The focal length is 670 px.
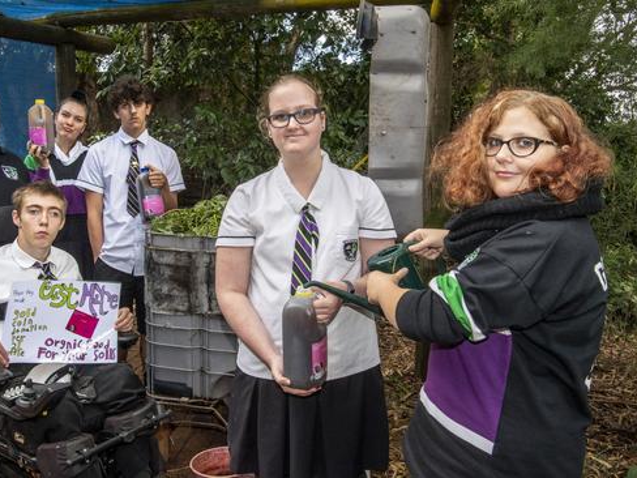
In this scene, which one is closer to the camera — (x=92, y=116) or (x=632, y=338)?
(x=632, y=338)

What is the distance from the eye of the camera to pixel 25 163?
3969mm

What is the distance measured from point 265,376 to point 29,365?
127 cm

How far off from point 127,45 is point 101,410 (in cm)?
616

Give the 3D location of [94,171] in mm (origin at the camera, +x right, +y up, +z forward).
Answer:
(-1386, 416, 4079)

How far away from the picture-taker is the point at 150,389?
3546 millimetres

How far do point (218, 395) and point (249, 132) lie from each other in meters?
3.91

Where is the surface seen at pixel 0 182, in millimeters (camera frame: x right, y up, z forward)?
(-1692, 302, 3486)

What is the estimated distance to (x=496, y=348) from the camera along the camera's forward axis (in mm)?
1778

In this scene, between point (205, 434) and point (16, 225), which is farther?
point (205, 434)

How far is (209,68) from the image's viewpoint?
291 inches

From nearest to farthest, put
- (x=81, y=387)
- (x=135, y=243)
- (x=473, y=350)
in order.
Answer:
(x=473, y=350) < (x=81, y=387) < (x=135, y=243)

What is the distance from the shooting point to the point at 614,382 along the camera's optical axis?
15.9 feet

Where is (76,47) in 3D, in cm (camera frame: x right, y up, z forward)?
(-236, 186, 642)

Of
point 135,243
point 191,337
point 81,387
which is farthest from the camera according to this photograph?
point 135,243

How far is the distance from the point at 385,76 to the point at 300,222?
152cm

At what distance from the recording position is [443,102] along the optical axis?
442 cm

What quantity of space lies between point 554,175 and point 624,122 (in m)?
2.37

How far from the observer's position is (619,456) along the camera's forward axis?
3845mm

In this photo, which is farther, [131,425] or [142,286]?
[142,286]

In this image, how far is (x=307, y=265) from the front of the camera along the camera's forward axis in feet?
7.83

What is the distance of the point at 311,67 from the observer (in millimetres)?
7362

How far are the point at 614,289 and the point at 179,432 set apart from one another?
2776mm
